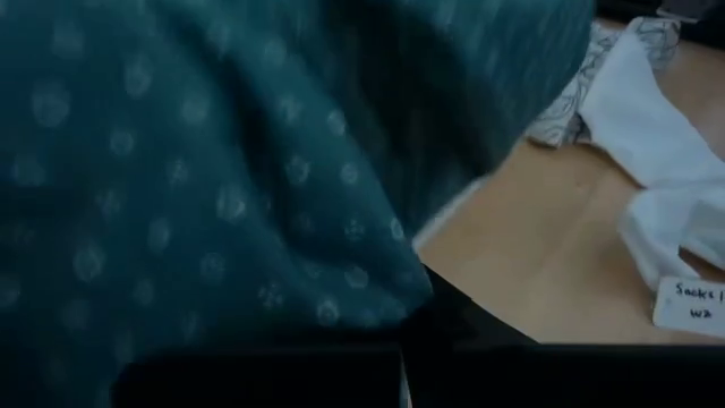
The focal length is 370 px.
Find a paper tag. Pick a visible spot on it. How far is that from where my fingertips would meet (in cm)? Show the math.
Where the fingertips would meet: at (399, 272), depth ≈ 11.0 cm
Paper tag: at (691, 298), depth ≈ 23.9 cm
Ahead = object depth - fingertip depth = 23.9 - 11.0 = 12.9 cm
Right of the fingertips ≈ 20.5 cm
Down from the fingertips ≈ 4.1 cm
Distance = √(ahead² + right² + down²) = √(12.9² + 20.5² + 4.1²) = 24.6 cm
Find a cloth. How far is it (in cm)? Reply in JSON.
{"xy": [642, 132], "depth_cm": 33.6}
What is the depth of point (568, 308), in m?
0.25
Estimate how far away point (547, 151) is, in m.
0.34
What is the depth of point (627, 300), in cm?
25.2
